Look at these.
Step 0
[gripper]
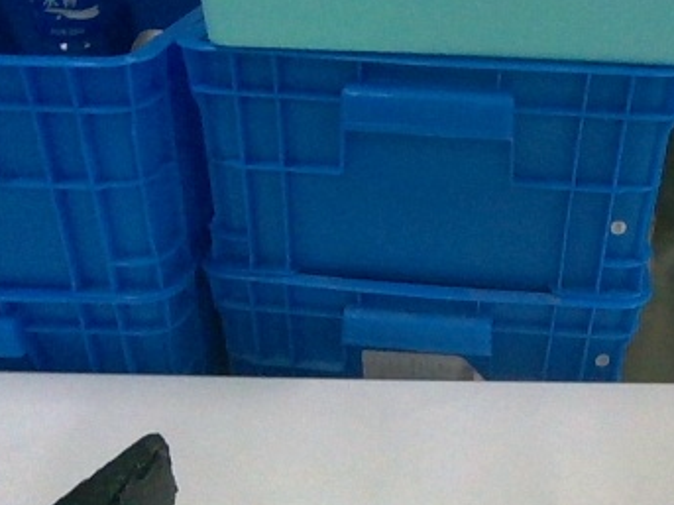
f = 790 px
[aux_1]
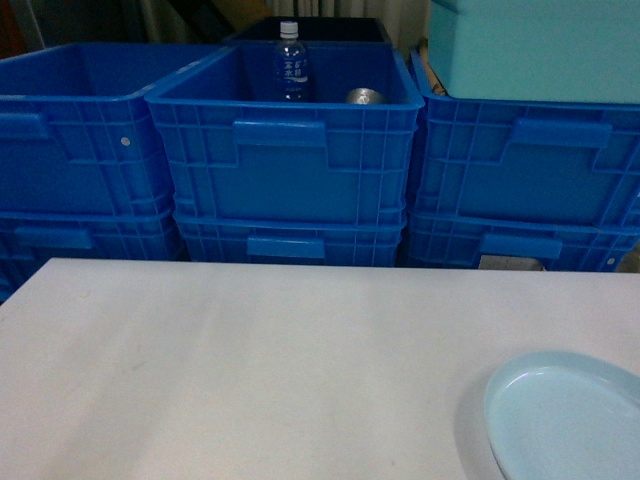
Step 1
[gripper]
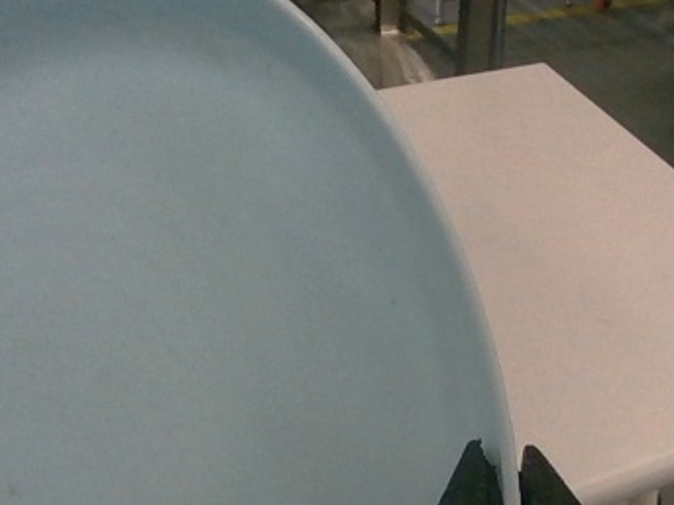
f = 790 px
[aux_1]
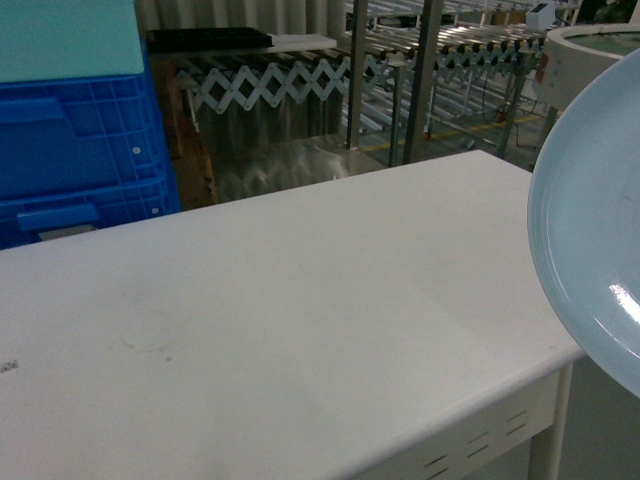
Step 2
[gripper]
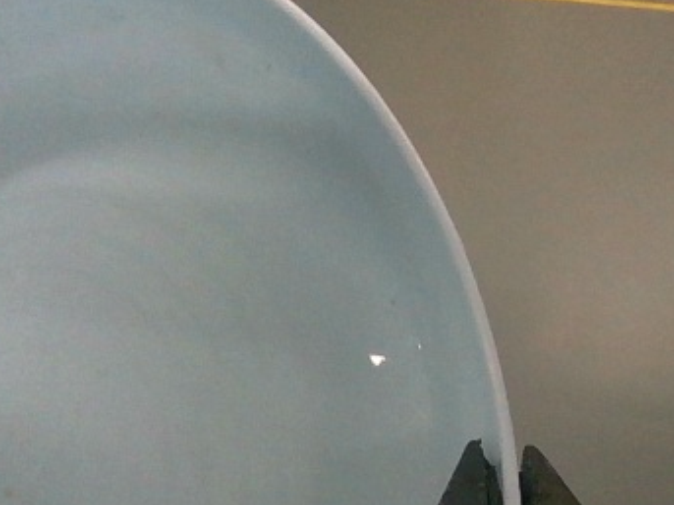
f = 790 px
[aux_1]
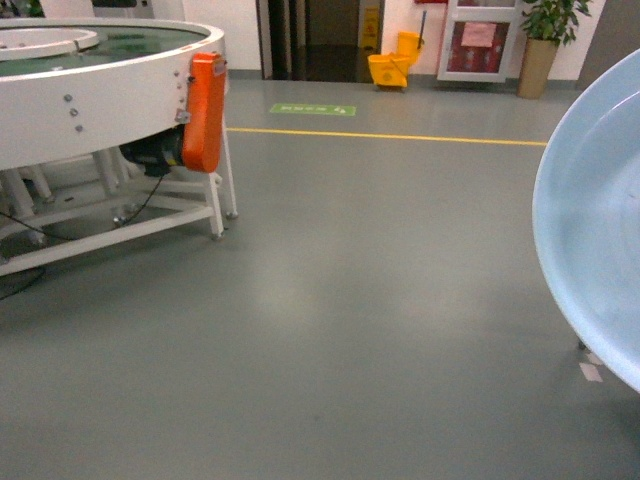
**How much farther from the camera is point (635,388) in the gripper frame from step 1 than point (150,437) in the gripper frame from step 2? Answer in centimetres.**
33.1cm

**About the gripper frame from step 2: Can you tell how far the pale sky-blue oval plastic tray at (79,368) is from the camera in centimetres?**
13.7cm

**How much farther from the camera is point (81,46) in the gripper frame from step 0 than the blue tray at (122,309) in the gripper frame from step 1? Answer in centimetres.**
66.5cm

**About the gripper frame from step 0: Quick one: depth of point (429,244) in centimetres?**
53.0cm

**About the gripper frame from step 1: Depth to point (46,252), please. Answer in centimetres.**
14.5cm

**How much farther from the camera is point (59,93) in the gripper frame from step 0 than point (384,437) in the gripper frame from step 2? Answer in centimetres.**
36.2cm

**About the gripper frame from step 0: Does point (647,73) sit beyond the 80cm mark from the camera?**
no

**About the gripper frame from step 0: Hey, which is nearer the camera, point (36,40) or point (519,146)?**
point (519,146)

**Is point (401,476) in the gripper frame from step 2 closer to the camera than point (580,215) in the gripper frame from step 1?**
yes

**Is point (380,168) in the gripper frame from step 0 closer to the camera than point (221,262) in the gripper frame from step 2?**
no

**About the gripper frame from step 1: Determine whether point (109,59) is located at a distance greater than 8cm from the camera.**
yes

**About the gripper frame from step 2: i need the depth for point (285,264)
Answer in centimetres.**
12.2cm

